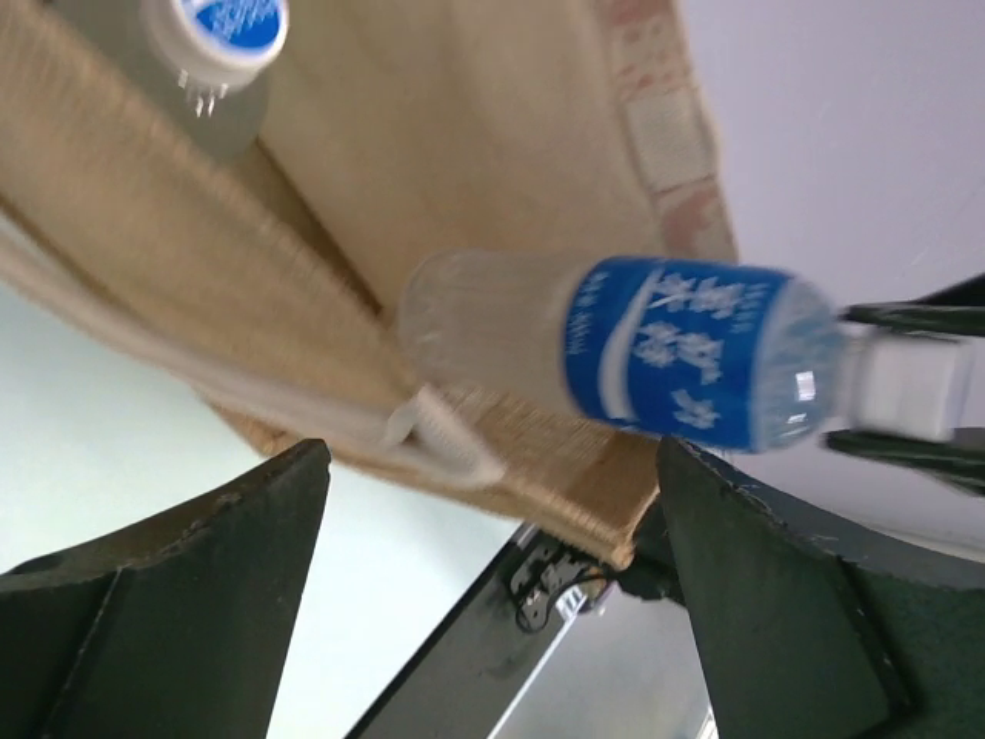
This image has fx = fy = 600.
Verify: TCP axis passes within 3 centimeters of the Pocari Sweat bottle at pixel 705,353. Write 1 for yes and 0 for no.
Answer:
0
Where does the beverage bottle at pixel 196,54 sit, left or right, with respect to the gripper?
Answer:
left
Please find the distance between the canvas bag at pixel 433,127 and the gripper's fingertips.
Answer:
about 21.8 centimeters
how far in front of the tool tip is the beverage bottle at pixel 196,54, along the approach
Answer:
about 8.2 centimeters
